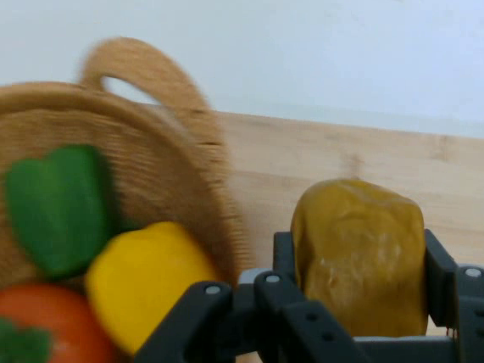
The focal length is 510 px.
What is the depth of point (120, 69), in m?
0.281
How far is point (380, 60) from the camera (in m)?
0.419
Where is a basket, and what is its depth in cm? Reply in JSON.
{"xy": [158, 77], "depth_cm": 27.3}
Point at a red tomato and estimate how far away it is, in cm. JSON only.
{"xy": [41, 344], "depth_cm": 29.5}
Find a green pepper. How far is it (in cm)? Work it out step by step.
Position in the image: (58, 209)
Edge pixels: (42, 157), (88, 264)
Apparent size = sqrt((88 - 42)^2 + (264 - 157)^2) = 116 px
Real size ≈ 7.3 cm
Distance = focal length * real size / apparent size = 510 * 7.3 / 116 = 32.1 cm
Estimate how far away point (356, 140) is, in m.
0.389
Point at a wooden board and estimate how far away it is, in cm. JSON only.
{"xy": [473, 191], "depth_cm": 37.7}
